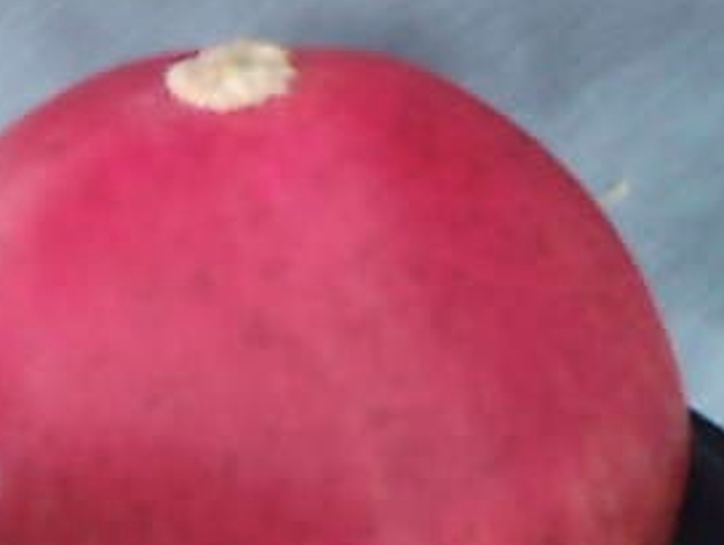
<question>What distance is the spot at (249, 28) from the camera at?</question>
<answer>14.3 cm</answer>
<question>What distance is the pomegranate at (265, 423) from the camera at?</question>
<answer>8.2 cm</answer>
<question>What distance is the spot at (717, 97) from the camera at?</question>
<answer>13.9 cm</answer>
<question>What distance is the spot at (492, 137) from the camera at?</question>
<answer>10.0 cm</answer>
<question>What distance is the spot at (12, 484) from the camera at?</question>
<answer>8.3 cm</answer>
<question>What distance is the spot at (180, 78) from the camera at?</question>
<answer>9.8 cm</answer>
